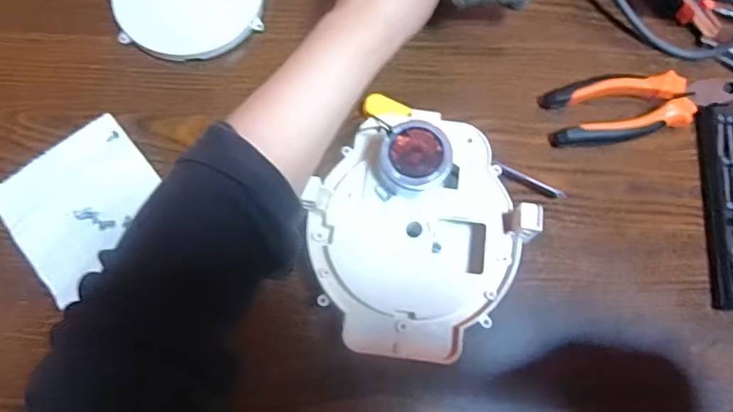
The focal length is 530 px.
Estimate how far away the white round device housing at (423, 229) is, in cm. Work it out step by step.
Edge pixels: (472, 125), (348, 350)
Physical size ≈ 17.2 cm
Size in pixels = √((472 - 348)² + (350 - 125)²) = 257 px
Depth = focal length · physical size / size in pixels = 530 · 17.2 / 257 = 35.5 cm
